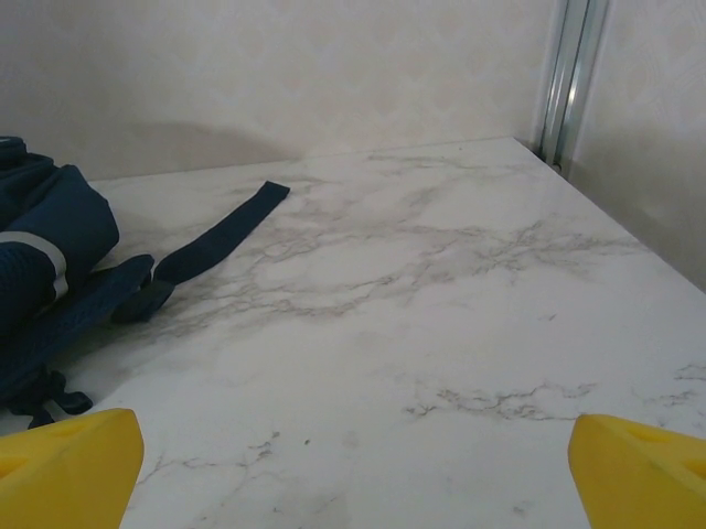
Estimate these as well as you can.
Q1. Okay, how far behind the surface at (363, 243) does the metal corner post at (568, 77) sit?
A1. 11.3 centimetres

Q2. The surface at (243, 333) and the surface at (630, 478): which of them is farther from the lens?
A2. The surface at (243, 333)

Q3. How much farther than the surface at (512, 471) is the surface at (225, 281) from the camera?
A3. 12.0 centimetres

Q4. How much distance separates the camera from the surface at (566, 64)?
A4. 44.7 centimetres

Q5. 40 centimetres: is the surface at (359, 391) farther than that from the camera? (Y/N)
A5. N

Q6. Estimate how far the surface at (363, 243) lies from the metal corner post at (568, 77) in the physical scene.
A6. 30.5 centimetres

